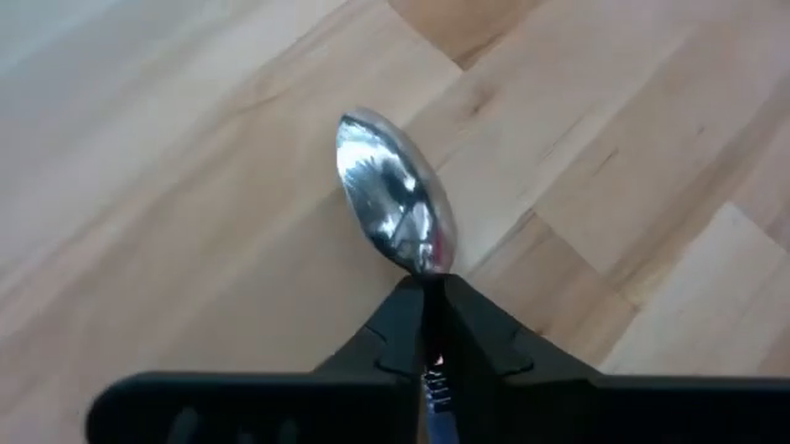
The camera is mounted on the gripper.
Prompt: Estimate the silver spoon's real width, not how big it looks in the image. Report lengths in meters. Answer in a sentence.
Response: Width-wise, the silver spoon comes in at 0.022 m.

Prompt: For the log: distance between the wooden table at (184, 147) and the silver spoon at (395, 211)? Report lengths in meters. Reply in plain English.
Response: Straight-line distance, the wooden table to the silver spoon: 0.056 m.

Prompt: How long is the silver spoon from one end to the other? Report lengths in meters. Answer in a sentence.
Response: The actual length of the silver spoon is close to 0.045 m.

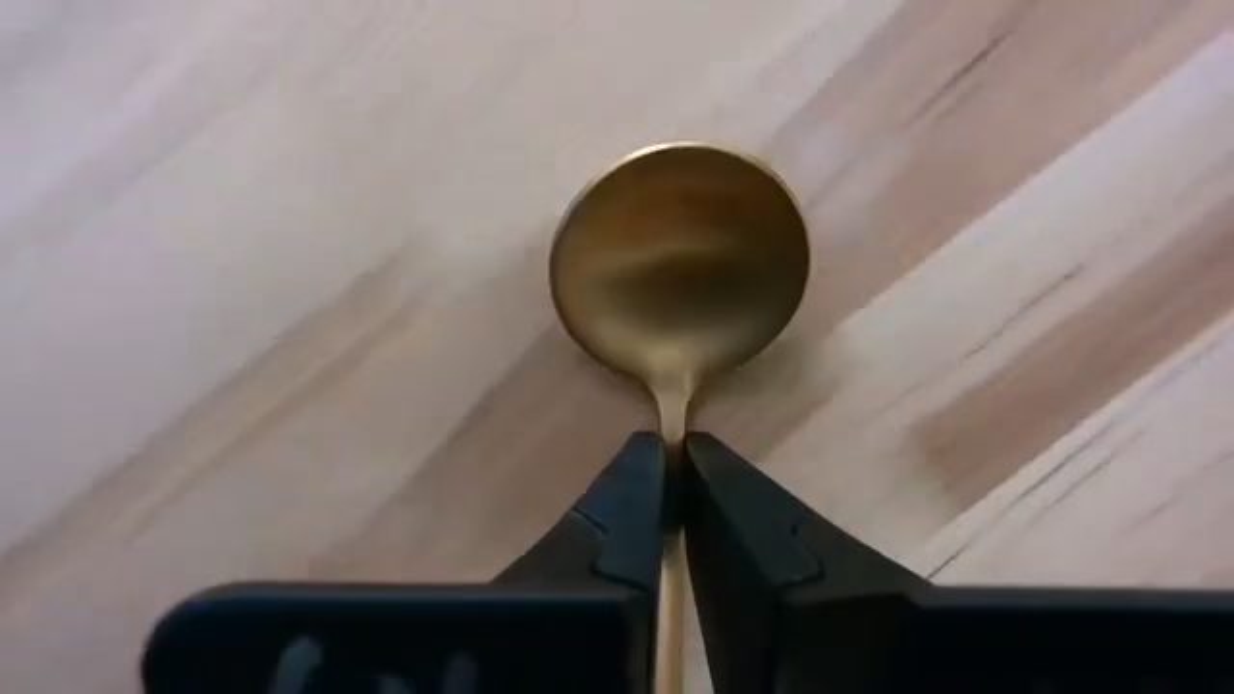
Prompt: Estimate the gold spoon's real width, not how big it looks in the image. Report lengths in meters. Answer in a sentence.
Response: Width-wise, the gold spoon comes in at 0.039 m.

